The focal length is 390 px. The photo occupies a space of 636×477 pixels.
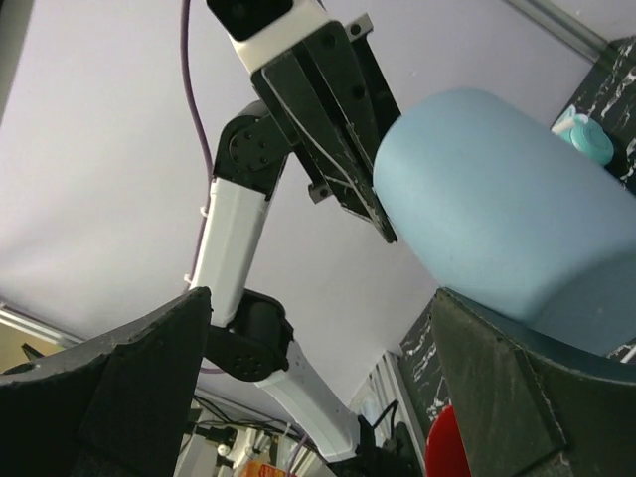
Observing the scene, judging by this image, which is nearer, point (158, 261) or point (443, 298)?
point (443, 298)

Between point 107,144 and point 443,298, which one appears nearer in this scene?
point 443,298

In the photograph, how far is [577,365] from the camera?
0.237 feet

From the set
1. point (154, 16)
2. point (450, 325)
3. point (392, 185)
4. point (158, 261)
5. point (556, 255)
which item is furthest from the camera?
point (158, 261)

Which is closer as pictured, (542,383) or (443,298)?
(542,383)

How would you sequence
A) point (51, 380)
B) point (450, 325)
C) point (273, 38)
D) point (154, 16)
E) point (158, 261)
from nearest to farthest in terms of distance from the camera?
point (51, 380)
point (450, 325)
point (273, 38)
point (154, 16)
point (158, 261)

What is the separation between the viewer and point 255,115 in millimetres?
317

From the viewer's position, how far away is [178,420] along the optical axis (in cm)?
11.6

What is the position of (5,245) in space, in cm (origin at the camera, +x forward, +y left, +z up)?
(80.0, 65.9, -0.7)

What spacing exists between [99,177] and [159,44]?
0.279 meters

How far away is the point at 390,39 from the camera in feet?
2.289

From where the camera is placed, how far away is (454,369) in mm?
121

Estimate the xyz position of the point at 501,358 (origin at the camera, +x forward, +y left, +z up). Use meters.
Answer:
(0.089, -0.041, -0.027)

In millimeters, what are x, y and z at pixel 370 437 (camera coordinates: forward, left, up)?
(578, -72, -291)

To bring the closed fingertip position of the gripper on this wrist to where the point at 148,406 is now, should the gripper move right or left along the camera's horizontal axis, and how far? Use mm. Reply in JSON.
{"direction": "left", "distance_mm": 42}

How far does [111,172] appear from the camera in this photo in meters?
0.757

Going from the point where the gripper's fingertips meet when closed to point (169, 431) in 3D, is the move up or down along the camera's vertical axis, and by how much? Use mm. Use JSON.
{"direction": "down", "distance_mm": 34}

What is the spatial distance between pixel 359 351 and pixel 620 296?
83.4cm

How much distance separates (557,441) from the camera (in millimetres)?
68

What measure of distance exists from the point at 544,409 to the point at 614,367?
0.050 feet

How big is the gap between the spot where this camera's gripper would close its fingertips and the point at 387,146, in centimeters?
7.1

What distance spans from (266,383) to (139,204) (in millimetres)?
493

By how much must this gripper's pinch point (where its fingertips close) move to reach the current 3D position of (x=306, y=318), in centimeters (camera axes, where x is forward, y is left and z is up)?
(72.7, 3.3, -15.1)

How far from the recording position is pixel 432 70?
2.345 ft

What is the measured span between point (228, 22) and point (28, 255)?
2.730 ft

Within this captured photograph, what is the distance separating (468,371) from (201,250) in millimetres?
326

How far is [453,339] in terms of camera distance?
0.400ft
